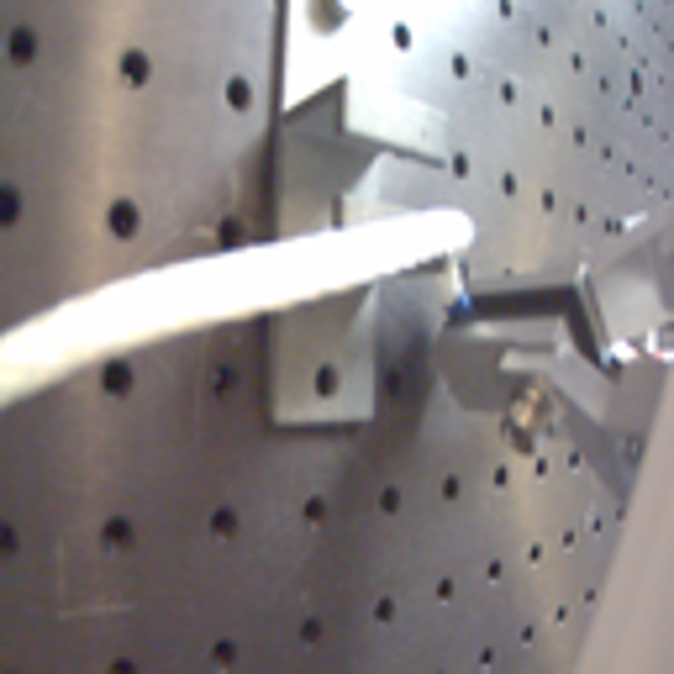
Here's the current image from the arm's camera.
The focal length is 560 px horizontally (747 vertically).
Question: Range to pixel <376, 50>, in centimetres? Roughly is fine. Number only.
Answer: 14

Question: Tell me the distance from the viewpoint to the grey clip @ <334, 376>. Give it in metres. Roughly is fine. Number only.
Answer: 0.13

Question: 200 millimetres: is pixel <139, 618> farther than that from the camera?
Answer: Nope.

